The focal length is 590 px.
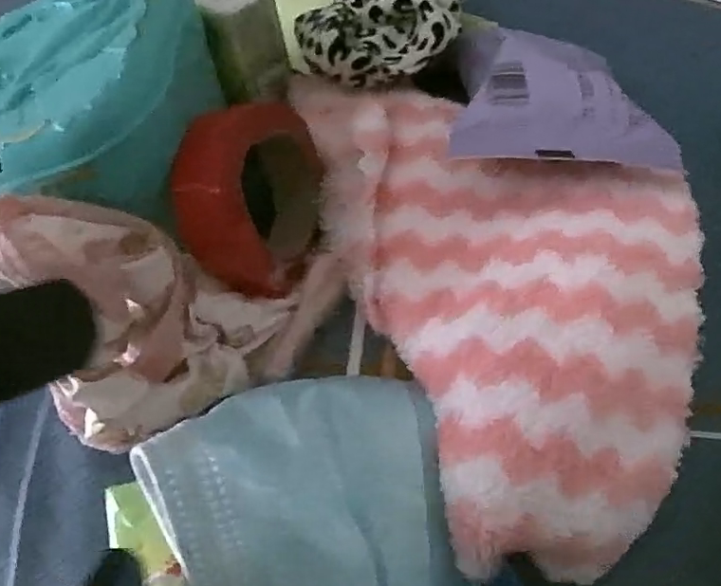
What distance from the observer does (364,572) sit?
10.9 centimetres

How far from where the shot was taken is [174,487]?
11.1cm

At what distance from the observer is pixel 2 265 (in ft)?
0.361

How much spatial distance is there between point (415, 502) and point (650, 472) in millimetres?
54

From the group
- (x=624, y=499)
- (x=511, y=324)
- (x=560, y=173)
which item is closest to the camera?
(x=624, y=499)

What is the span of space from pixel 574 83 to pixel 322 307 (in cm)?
9.3

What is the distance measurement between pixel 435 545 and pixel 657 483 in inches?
2.08

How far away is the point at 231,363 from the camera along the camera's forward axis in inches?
5.81

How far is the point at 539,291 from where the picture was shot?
13.3 centimetres

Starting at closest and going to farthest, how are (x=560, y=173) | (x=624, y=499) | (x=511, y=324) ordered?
(x=624, y=499) < (x=511, y=324) < (x=560, y=173)

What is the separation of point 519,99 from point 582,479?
0.093 meters

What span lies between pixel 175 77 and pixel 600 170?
0.364 feet

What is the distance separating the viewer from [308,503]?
0.380 ft

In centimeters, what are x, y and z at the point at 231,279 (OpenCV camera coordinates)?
(-3.3, -0.4, 14.9)

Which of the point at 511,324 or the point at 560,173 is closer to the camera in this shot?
the point at 511,324

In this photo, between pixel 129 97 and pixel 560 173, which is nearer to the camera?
pixel 129 97

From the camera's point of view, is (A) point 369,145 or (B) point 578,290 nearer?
(B) point 578,290

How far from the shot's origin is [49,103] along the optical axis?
0.116m

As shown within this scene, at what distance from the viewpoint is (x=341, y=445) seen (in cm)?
12.6

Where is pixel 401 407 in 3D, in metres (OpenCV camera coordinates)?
(0.010, 0.026, 0.134)

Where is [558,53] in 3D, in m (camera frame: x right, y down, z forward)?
(0.059, -0.074, 0.158)

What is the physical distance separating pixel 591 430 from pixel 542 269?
0.041 m

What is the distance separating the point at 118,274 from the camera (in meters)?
0.127
